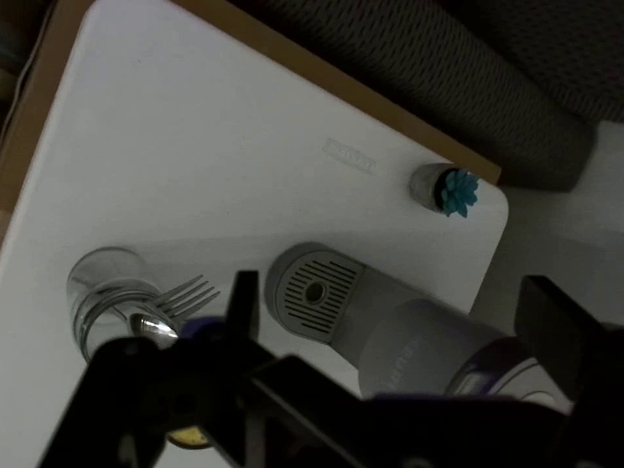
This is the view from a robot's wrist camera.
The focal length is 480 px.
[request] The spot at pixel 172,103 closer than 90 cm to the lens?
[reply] yes
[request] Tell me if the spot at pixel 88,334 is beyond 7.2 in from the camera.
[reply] yes
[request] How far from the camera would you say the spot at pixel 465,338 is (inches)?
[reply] 13.7 in.
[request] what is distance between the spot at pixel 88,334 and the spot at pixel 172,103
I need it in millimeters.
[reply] I get 231 mm.
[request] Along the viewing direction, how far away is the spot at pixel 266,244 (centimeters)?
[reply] Roughly 53.8 cm from the viewpoint.
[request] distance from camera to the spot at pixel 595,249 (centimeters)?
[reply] Somewhere near 80.0 cm.
